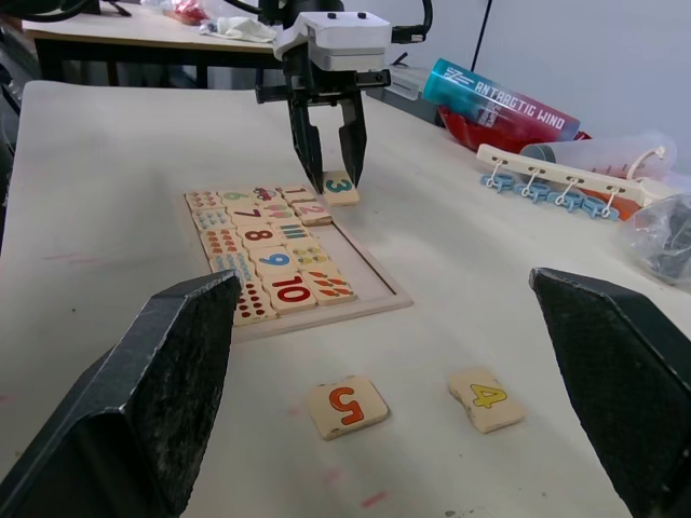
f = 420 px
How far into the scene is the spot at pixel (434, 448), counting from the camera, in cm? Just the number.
19.3
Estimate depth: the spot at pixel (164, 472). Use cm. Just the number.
6.4
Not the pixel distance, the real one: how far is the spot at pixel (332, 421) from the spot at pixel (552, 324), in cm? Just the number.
13.2
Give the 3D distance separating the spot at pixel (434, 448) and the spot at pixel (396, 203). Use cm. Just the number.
27.3
